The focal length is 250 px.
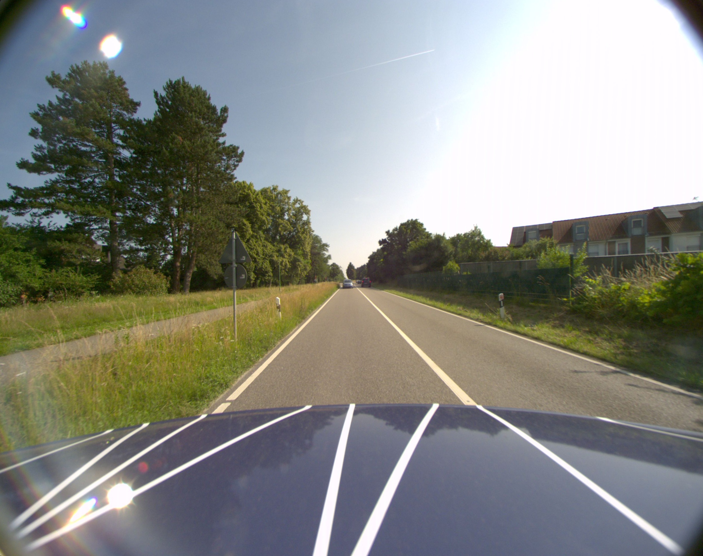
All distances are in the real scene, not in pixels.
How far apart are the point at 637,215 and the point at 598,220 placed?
5098 mm

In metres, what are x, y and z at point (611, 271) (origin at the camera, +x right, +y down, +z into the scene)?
(26.10, -0.93, 24.91)

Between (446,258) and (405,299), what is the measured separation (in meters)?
20.0

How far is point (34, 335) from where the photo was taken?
6871 mm

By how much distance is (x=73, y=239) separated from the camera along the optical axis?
1665 centimetres

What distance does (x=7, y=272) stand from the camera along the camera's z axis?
44.4 ft

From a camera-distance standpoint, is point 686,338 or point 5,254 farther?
point 5,254

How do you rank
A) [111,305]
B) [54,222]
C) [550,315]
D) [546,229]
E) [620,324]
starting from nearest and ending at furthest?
[620,324] < [550,315] < [111,305] < [54,222] < [546,229]

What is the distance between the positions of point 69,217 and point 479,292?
30543mm

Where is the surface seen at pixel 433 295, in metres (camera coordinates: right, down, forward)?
(6.42, 1.19, 19.68)

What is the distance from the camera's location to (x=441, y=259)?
3705cm

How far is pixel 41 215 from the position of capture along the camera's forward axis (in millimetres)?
17023

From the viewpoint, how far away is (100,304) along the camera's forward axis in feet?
38.8

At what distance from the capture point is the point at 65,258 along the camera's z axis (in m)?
17.3

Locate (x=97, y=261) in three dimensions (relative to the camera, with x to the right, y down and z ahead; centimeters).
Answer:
(-1795, -135, 1734)

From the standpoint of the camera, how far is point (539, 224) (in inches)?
1609

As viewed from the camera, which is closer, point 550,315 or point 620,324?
point 620,324

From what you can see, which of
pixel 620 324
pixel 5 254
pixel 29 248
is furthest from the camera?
pixel 29 248

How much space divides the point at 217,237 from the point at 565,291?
2389cm

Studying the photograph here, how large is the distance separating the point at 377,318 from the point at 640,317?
735 centimetres

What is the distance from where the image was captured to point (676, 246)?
27.9m

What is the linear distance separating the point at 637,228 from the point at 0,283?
5441 centimetres

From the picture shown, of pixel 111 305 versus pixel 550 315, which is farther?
pixel 111 305
